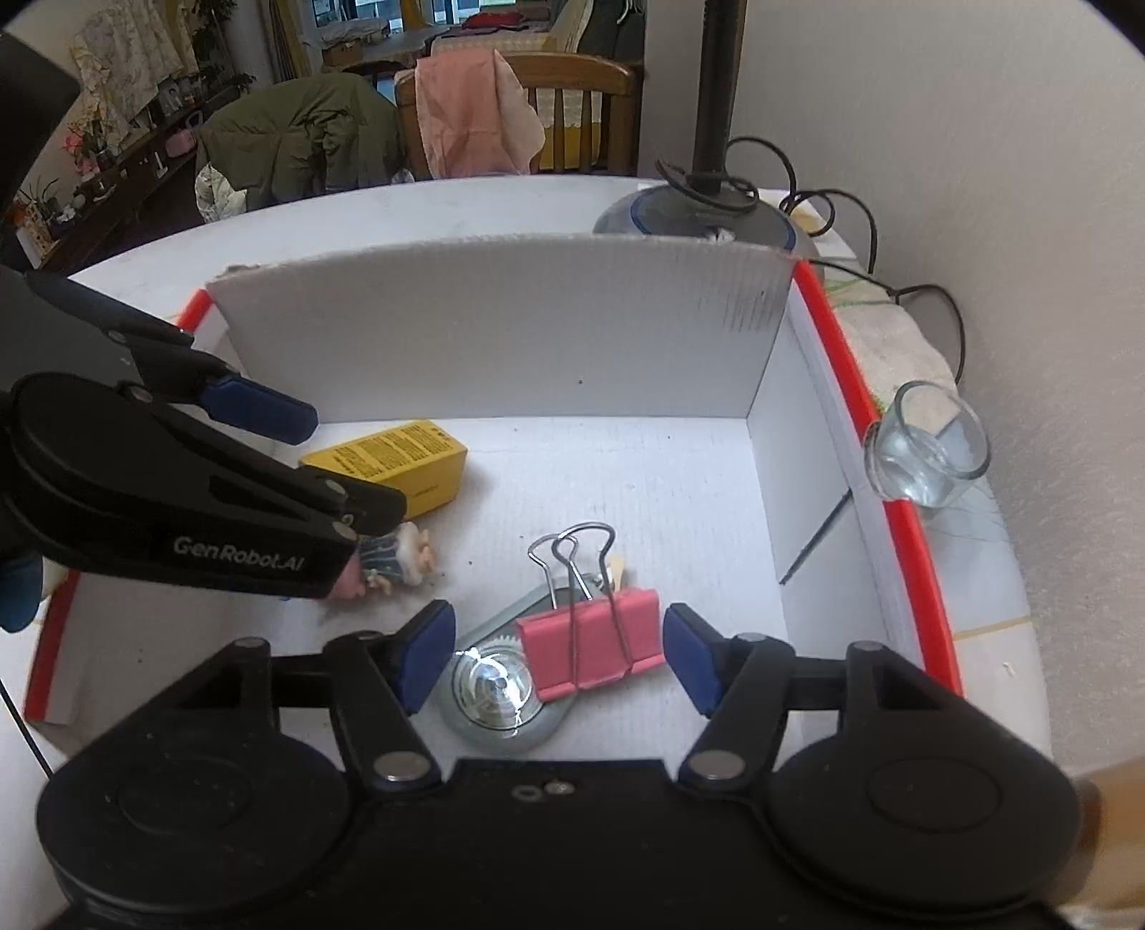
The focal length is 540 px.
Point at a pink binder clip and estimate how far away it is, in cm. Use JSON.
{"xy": [586, 644], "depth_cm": 19.0}
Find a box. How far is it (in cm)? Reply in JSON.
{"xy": [419, 460], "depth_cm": 22.8}
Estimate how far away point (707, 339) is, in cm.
24.4
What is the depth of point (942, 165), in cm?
31.5
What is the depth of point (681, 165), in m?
1.816
